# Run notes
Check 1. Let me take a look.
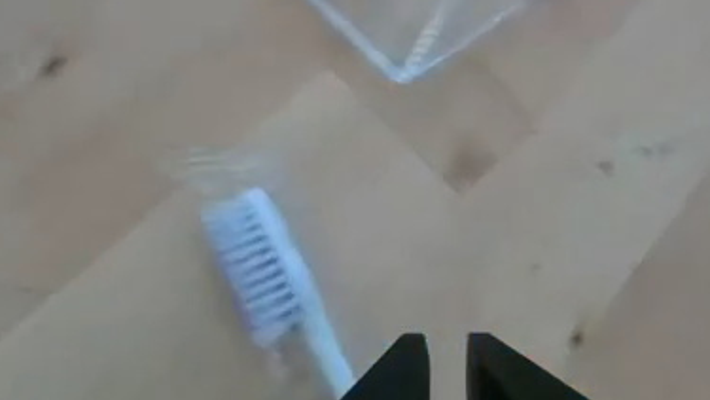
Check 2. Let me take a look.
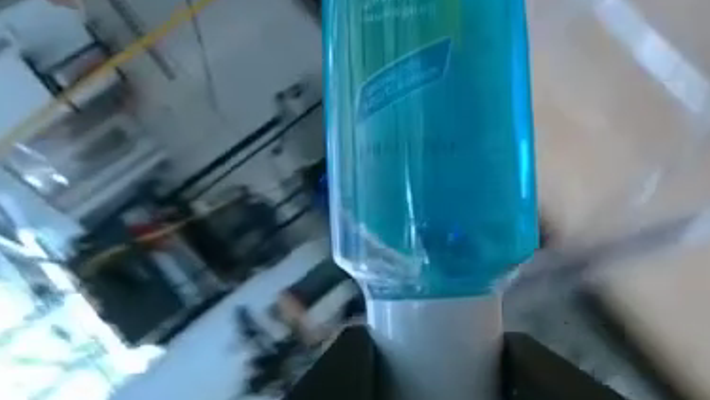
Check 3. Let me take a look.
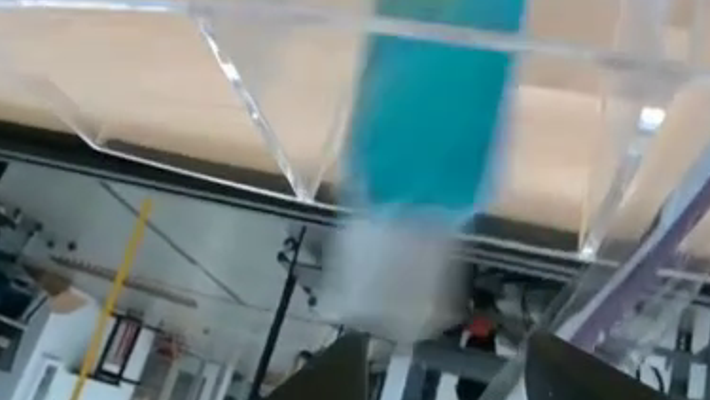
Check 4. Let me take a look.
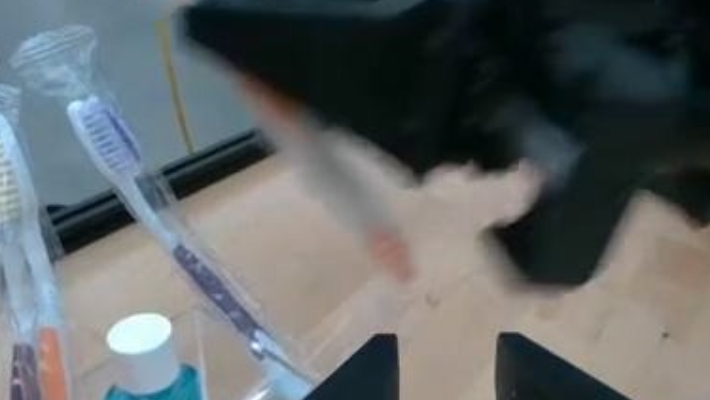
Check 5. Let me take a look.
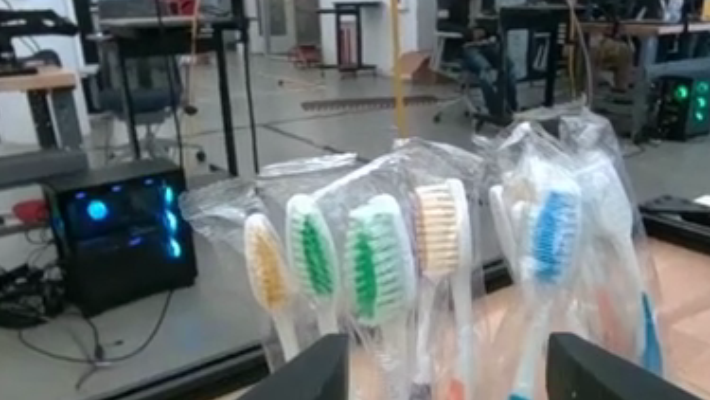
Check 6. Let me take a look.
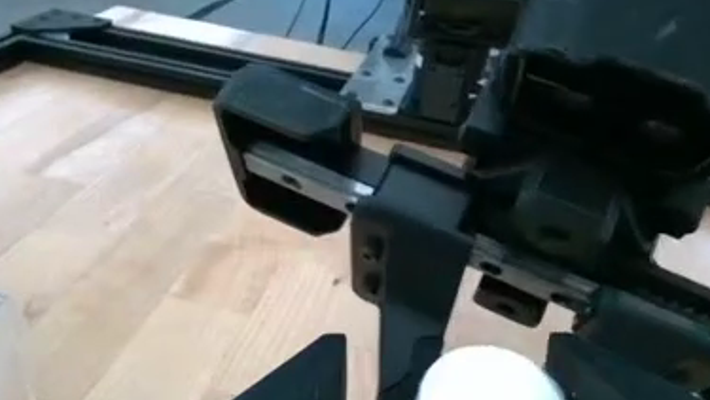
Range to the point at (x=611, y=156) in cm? 13.2 cm.
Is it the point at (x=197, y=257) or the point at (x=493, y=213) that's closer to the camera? The point at (x=493, y=213).
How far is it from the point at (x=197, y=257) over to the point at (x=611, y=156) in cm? 26.8 cm.
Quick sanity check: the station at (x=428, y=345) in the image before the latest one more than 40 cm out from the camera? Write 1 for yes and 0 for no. 0
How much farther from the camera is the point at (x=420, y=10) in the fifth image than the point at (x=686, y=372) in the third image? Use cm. 311.7 cm.
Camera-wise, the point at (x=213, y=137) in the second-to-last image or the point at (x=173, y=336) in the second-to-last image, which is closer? The point at (x=173, y=336) in the second-to-last image.
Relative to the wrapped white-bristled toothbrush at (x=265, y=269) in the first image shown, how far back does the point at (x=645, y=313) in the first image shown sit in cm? 2.0 cm.
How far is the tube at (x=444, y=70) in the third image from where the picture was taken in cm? 12.4 cm.
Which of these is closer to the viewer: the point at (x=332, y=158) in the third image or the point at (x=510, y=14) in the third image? The point at (x=510, y=14) in the third image.
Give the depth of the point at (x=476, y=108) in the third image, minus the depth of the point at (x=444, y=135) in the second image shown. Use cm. 3.5 cm.
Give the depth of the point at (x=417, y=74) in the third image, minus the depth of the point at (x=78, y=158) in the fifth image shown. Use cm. -223.9 cm.
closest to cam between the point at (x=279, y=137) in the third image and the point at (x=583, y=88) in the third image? The point at (x=583, y=88) in the third image.
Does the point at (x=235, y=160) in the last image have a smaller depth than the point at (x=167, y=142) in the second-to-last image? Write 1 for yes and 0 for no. 1
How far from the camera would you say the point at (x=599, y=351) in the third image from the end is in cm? 36.6 cm.
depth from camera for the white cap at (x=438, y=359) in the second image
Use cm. 8.8 cm.
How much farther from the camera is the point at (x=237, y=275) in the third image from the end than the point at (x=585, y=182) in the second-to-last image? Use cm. 21.7 cm.
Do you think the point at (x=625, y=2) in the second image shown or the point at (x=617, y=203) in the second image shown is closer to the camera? The point at (x=625, y=2) in the second image shown.
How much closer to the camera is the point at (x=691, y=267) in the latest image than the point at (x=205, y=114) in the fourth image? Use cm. 205.0 cm.
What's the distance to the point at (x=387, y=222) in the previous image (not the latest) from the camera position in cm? 16.2 cm.
